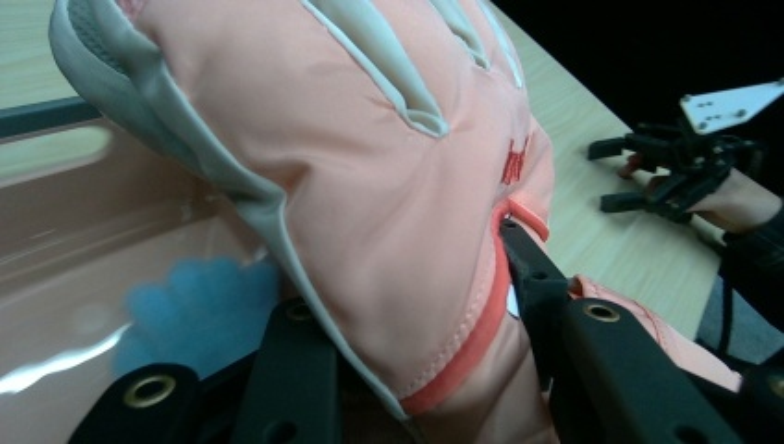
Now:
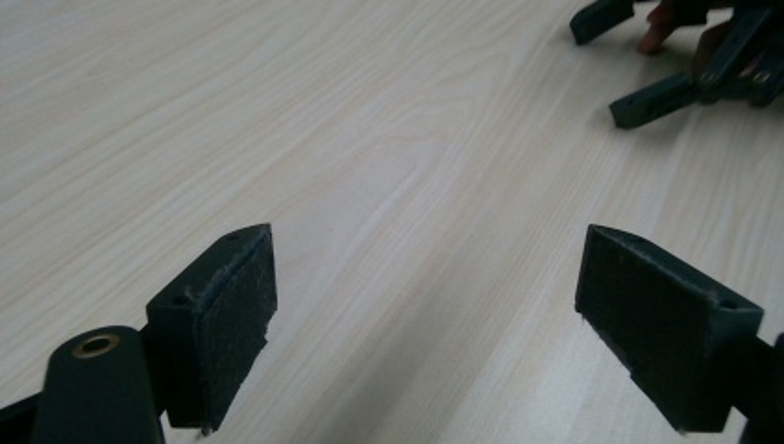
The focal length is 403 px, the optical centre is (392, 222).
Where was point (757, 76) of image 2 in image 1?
[673, 204]
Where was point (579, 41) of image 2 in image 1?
[590, 157]
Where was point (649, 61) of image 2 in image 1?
[622, 181]
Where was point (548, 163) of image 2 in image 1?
[564, 215]
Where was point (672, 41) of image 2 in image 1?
[636, 175]
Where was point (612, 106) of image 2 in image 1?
[601, 197]
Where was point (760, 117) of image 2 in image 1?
[670, 231]
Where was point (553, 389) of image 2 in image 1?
hidden
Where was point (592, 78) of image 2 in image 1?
[592, 179]
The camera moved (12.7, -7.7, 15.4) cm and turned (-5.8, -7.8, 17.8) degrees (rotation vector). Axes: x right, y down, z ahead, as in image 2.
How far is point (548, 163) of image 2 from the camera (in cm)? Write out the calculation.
In image 1: (564, 215)
Lens distortion: small
Corrected for the turn = (564, 215) rotated by (5.8, 7.8, -17.8) degrees = (617, 107)
Parallax in x = 617 - 548 = 69 px
Pixels from centre = 617 - 392 = 225 px
Depth = (focal length · move right - pixels from centre · move ahead) / parallax = (403 · 12.7 - 225 · 15.4) / 69 = (5118.1 - 3465) / 69 = 1653.1 / 69 = 24.0 cm
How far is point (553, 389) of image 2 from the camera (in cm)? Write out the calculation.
In image 1: hidden, so can't triangulate
Depth by eye ≈ 16.7 cm
